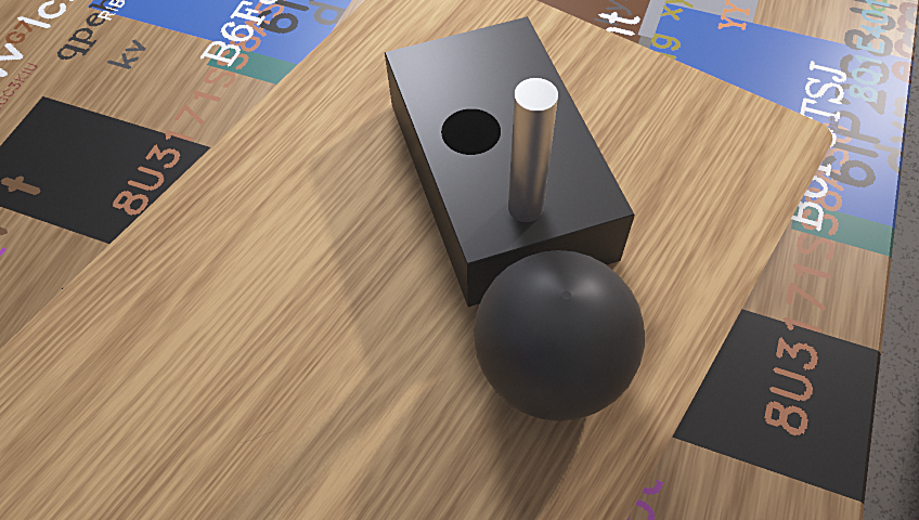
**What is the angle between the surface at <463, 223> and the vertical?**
90°

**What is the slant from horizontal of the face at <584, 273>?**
24°

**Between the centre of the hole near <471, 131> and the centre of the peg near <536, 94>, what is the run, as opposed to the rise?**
0.048 m

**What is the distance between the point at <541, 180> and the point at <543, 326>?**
0.062 m

